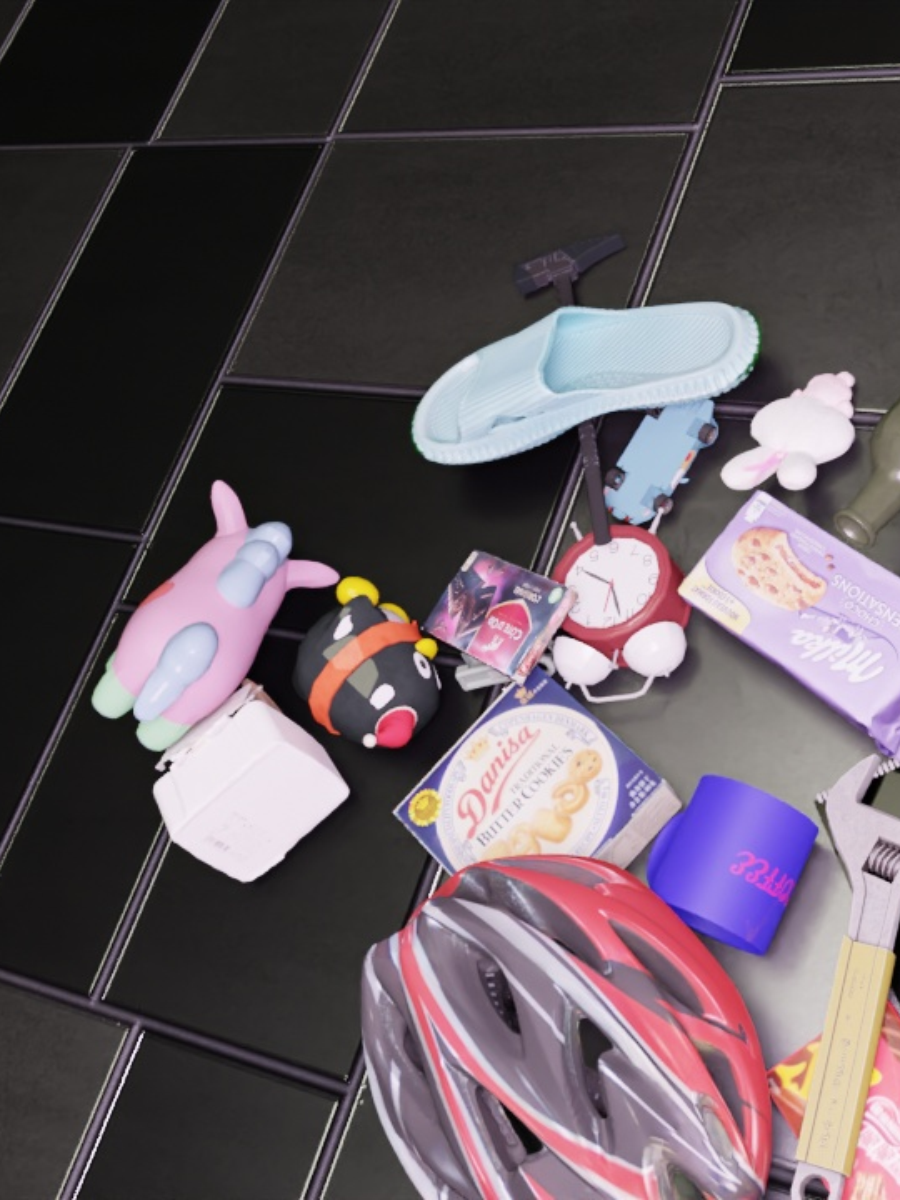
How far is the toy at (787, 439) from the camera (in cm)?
108.4
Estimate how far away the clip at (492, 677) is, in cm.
110.0
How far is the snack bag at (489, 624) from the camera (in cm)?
109.2
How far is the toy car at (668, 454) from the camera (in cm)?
112.8
